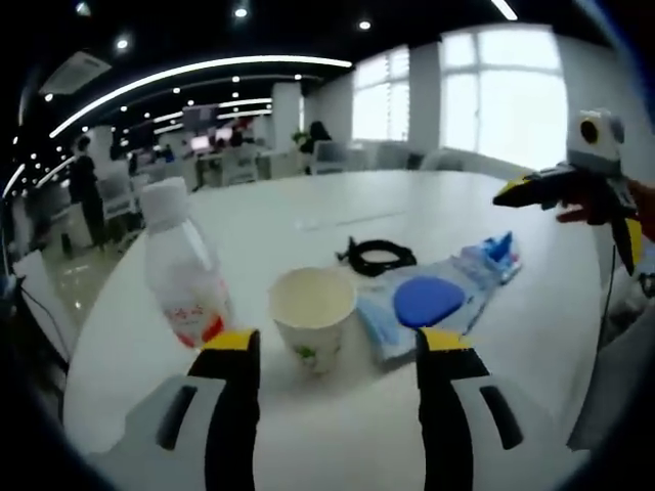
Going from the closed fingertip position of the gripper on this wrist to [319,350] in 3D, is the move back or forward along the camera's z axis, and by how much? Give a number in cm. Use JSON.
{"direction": "forward", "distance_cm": 2.8}

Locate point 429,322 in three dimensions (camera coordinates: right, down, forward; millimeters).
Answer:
(105, 93, 217)

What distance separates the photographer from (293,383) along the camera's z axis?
16.4 centimetres

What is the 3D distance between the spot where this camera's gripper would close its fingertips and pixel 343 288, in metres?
0.05

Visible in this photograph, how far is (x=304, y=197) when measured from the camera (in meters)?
0.69

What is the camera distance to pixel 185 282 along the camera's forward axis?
108 millimetres

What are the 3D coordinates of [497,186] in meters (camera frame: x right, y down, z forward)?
(1.080, -0.357, 1.131)

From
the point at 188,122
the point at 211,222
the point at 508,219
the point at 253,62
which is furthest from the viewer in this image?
the point at 253,62

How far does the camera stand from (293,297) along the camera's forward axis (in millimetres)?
170

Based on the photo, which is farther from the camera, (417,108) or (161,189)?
(417,108)

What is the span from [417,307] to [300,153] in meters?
2.97

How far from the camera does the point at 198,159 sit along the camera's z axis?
2.58 meters

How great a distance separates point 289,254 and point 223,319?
24.4 centimetres

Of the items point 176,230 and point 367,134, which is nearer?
point 176,230

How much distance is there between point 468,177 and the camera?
1.29 metres

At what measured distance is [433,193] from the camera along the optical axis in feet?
2.55

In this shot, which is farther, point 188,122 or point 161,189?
point 188,122

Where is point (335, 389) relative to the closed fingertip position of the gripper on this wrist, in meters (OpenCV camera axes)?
(0.001, 0.082, 0.036)

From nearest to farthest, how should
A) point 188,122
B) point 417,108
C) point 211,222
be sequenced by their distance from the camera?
point 211,222 → point 188,122 → point 417,108

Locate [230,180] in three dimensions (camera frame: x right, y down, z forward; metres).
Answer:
(-1.460, -0.821, 2.675)

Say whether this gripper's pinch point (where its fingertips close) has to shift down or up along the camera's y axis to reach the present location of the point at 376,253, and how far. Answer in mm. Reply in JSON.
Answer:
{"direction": "up", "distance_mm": 27}

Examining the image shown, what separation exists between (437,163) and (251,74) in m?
4.83

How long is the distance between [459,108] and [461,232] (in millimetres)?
2641

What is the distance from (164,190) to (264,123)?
607.2 cm

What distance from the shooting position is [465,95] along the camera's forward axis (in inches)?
75.34

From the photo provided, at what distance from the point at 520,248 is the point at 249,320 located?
57.5cm

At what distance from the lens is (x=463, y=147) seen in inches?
87.95
